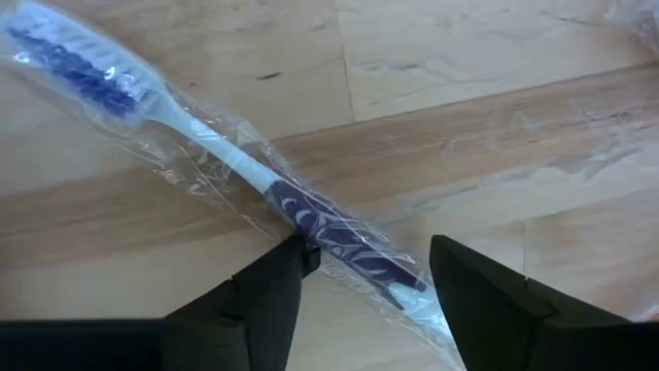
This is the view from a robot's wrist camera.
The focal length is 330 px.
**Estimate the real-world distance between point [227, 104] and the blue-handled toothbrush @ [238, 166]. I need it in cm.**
1.5cm

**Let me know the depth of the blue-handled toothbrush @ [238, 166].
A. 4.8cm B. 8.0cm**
B.

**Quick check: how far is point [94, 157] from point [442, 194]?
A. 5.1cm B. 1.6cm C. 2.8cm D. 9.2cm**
D.

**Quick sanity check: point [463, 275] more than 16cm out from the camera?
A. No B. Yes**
A.

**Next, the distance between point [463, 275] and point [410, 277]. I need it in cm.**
1.8cm

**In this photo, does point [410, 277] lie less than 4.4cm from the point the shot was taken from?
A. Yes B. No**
B.

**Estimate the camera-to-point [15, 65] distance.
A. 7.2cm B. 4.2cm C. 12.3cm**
A.

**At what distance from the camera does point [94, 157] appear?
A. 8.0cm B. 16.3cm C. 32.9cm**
A.

